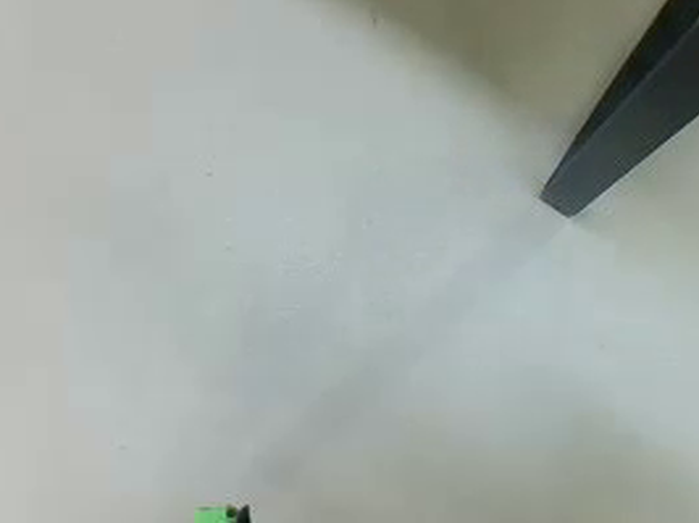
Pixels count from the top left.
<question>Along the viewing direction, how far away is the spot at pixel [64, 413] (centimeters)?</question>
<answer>25.3</answer>
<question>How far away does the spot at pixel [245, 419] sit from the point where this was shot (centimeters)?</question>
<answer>25.2</answer>
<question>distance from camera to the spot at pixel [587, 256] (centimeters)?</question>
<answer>25.5</answer>
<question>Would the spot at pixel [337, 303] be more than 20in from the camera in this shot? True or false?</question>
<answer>False.</answer>
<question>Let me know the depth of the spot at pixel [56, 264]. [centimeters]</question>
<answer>25.7</answer>
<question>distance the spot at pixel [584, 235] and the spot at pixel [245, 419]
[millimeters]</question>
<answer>105</answer>
